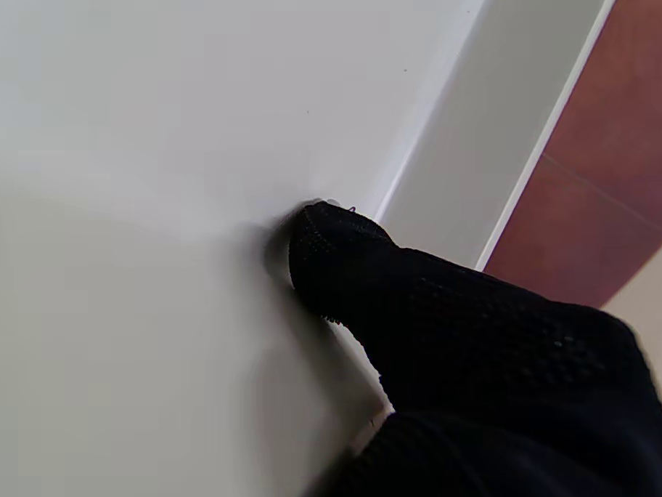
Q: I want the one farther from the camera, the point at 636,47 or the point at 309,115.
A: point at 636,47
Q: I want the one farther from the camera, the point at 285,126 or the point at 446,154.
A: point at 446,154
Q: I want the one farther from the camera, the point at 213,207 or the point at 338,168.
A: point at 338,168
Q: What's the distance from my viewpoint to the point at 296,120 (meters)?
A: 0.12
Q: how far apart the point at 338,168 and the point at 636,47
Measure in meters.
A: 0.67
Q: How far is the point at 309,115 located from the point at 285,126 (meters)?
A: 0.01
Q: How far is the point at 446,154 away from the point at 213,207 (meters)?
A: 0.10
